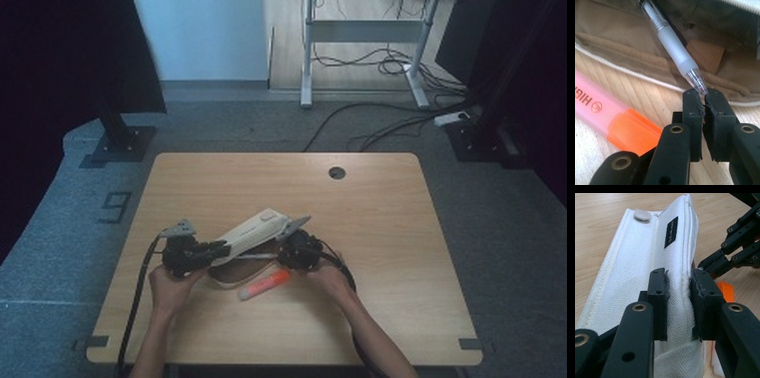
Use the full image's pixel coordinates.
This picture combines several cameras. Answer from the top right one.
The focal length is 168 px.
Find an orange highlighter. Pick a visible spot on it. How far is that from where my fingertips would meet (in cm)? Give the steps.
Where the fingertips would meet: at (699, 102), depth ≈ 11.2 cm
Orange highlighter: at (581, 102), depth ≈ 10.9 cm
Ahead = object depth − fingertip depth = 10.9 − 11.2 = -0.3 cm
Right of the fingertips ≈ -7.7 cm
Down from the fingertips ≈ 0.0 cm
Straight-line distance = √(ahead² + right² + down²) = √((-0.3)² + (-7.7)² + 0.0²) = 7.7 cm
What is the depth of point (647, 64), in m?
0.123
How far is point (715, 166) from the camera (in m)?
0.105
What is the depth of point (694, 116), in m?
0.071
